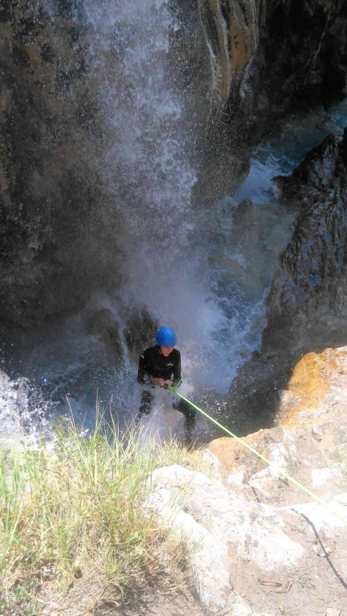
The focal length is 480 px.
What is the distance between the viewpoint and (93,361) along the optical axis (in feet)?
17.1

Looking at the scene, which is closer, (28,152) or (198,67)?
(28,152)

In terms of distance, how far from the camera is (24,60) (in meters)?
4.47

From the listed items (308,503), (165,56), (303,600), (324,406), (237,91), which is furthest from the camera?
(237,91)

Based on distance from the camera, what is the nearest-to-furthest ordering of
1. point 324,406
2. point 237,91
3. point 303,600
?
point 303,600, point 324,406, point 237,91

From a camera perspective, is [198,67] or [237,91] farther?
[237,91]

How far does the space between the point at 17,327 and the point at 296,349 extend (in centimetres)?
313

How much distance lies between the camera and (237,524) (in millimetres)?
2516

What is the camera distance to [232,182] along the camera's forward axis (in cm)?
766

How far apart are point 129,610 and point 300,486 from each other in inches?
38.8

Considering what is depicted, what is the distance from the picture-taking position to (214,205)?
24.2 ft

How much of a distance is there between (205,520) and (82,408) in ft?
8.46

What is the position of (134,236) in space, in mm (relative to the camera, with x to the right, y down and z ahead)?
(-518, -936, 6340)

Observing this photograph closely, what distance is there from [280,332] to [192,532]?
3.93 m

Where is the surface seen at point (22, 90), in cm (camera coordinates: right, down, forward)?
(-143, -205, 458)

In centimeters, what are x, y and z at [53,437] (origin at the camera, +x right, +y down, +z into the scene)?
(-101, 109, 403)

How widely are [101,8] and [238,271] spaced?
3.50 m

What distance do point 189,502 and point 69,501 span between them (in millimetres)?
748

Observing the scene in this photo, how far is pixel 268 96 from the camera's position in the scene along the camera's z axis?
8248mm

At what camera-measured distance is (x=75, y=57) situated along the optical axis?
4.87m

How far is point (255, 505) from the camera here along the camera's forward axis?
2.82m

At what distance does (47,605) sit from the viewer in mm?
1715

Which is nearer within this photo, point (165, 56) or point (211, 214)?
point (165, 56)
